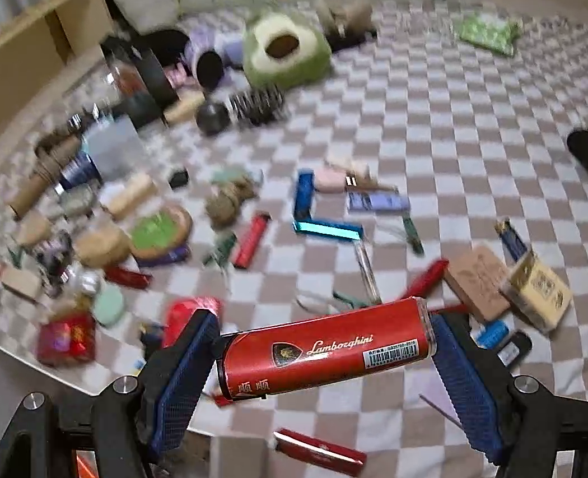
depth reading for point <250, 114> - 56.5 centimeters
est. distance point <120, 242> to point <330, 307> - 29.1 centimeters
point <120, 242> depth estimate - 42.9 centimeters
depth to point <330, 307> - 35.5 centimeters
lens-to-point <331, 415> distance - 28.7 centimeters
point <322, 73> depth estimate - 61.7 centimeters
